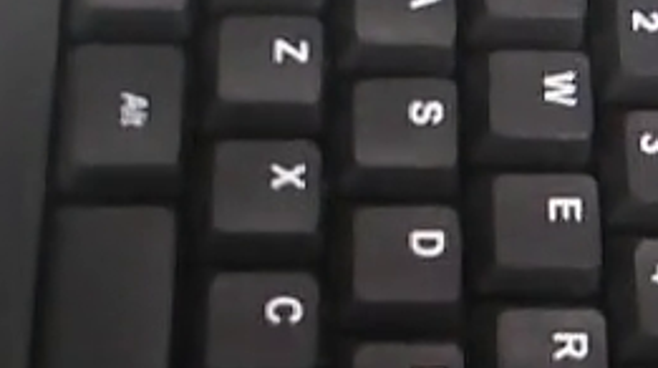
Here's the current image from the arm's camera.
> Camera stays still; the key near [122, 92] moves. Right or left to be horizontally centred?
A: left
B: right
B
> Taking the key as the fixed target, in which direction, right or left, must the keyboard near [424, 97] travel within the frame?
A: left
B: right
A
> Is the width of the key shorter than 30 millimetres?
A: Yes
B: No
A
